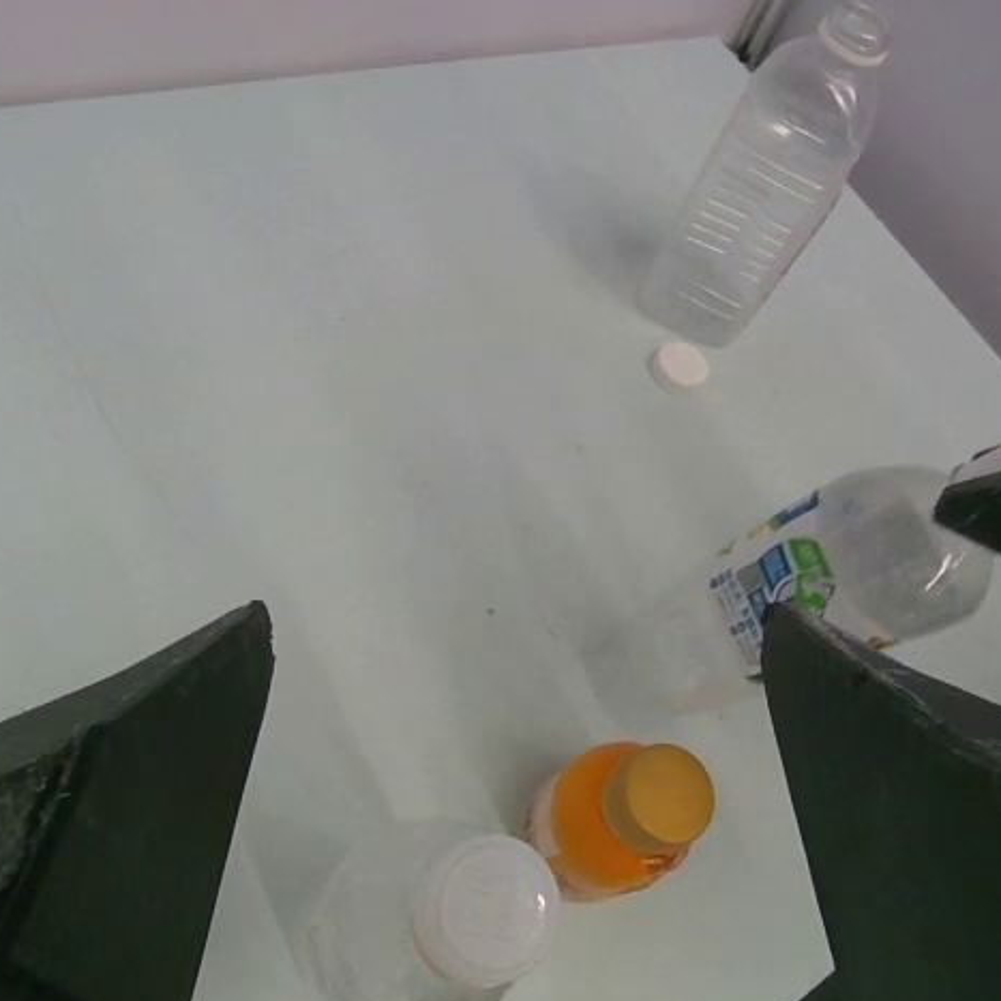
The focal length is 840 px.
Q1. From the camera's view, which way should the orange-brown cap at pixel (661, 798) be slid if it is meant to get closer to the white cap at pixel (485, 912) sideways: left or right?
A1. Left.

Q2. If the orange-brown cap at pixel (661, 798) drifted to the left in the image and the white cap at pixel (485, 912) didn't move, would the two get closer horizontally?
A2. Yes.

